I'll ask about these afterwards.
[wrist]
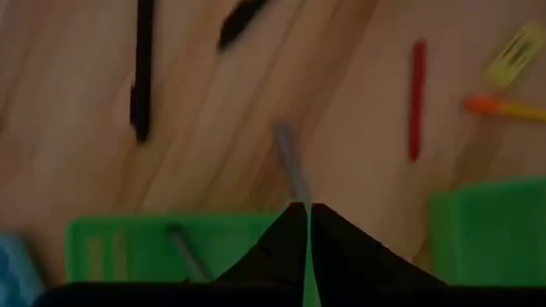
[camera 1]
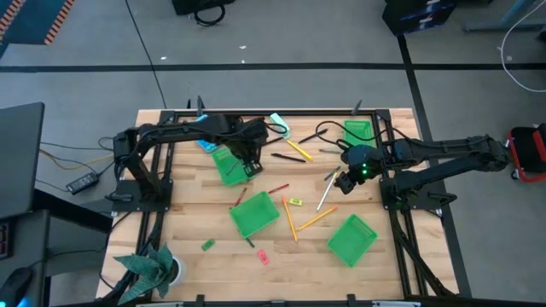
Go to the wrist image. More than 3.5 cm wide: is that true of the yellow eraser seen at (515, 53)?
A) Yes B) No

B

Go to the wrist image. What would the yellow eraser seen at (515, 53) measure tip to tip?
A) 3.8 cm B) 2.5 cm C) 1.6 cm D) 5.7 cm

D

